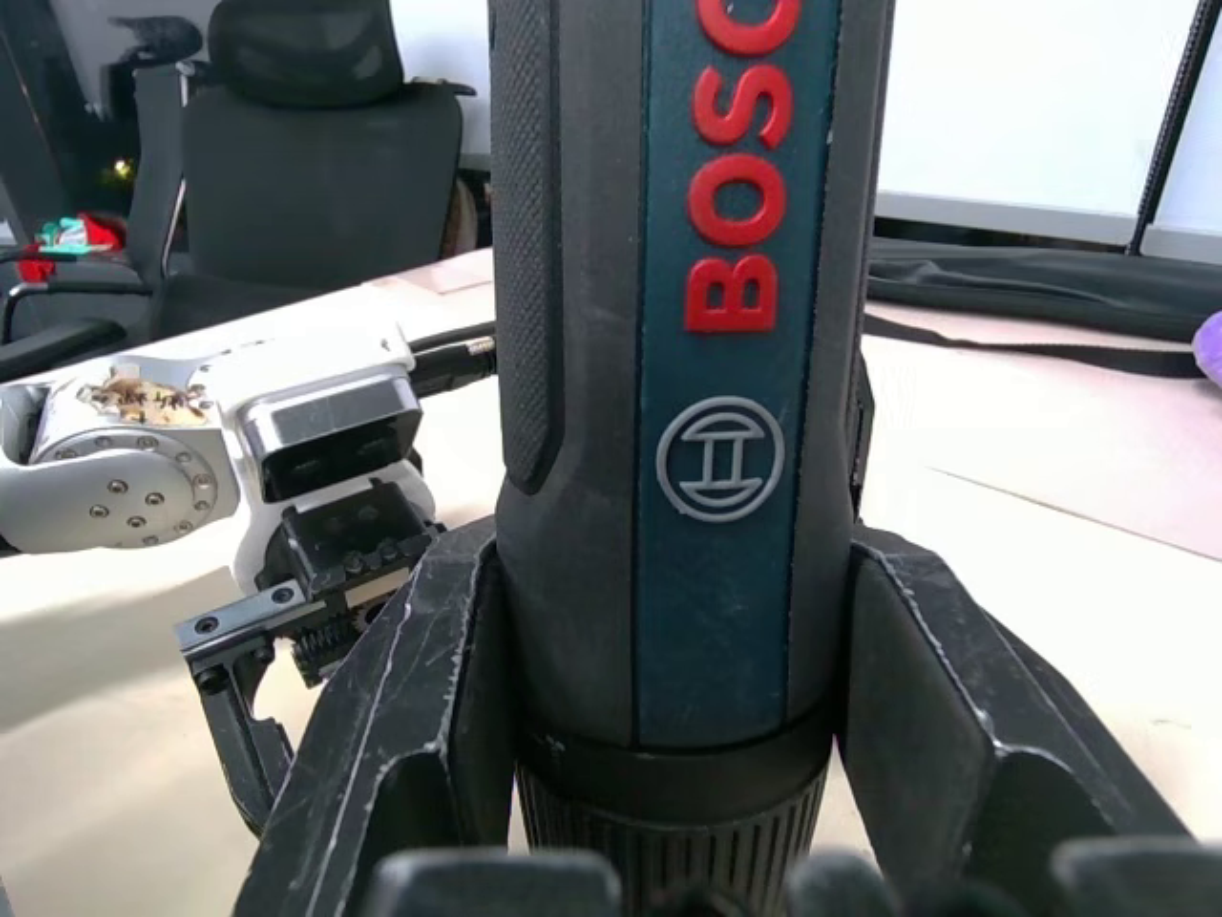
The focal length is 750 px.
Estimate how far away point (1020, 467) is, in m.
0.363
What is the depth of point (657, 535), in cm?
6.7
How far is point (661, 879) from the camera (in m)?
0.079
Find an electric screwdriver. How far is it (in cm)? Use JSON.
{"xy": [684, 144], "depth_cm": 6.0}
